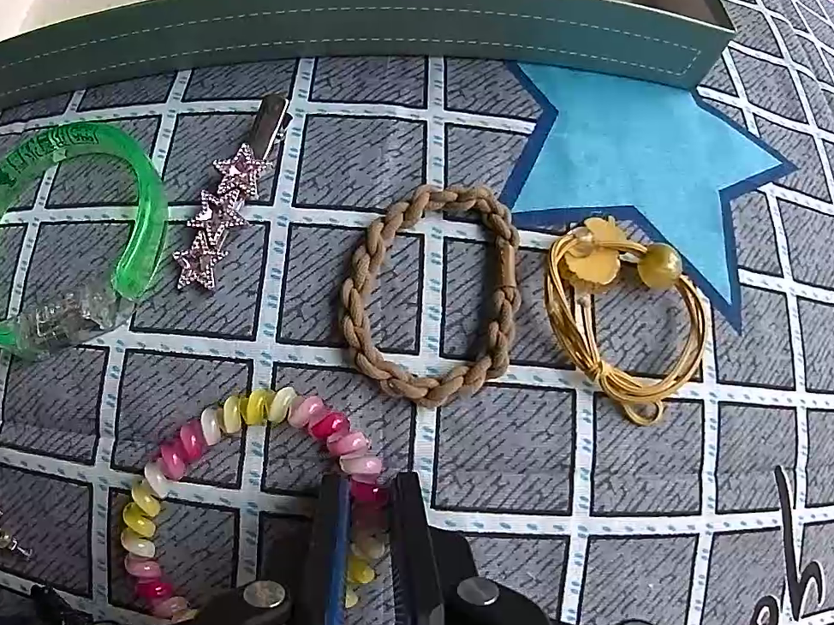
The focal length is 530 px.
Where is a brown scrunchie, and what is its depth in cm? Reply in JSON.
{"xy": [461, 379], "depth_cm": 12.8}
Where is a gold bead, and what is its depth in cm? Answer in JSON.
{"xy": [661, 267], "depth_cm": 12.7}
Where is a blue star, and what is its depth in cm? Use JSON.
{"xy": [637, 151], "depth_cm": 14.3}
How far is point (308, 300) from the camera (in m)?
0.13
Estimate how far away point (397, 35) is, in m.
0.14
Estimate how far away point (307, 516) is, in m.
0.12
